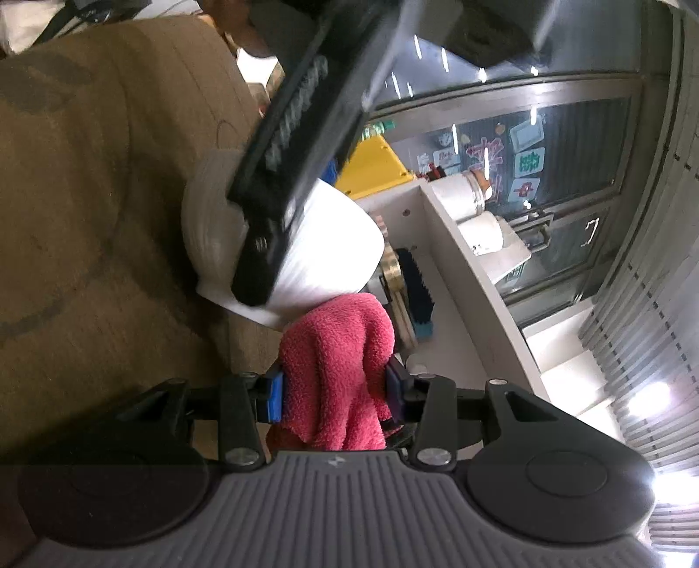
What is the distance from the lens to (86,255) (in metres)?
0.097

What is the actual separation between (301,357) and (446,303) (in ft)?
1.708

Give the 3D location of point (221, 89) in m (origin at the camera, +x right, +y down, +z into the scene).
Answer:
(-0.140, -0.237, 0.322)

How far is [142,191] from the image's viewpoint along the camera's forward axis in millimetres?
144

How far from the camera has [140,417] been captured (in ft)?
0.226

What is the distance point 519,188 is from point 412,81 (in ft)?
2.822

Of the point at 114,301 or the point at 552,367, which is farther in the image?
the point at 552,367

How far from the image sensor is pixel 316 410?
121 millimetres

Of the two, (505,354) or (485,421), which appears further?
(505,354)

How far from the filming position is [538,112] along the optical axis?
44.62 inches

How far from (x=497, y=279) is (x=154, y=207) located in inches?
22.07

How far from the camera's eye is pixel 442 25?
0.103 m

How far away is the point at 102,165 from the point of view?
11.3cm

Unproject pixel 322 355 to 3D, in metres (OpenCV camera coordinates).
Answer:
(-0.006, 0.027, 0.128)

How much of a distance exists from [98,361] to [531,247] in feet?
6.676

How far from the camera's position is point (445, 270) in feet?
1.917

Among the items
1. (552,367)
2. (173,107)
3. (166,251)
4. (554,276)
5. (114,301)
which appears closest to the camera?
(114,301)
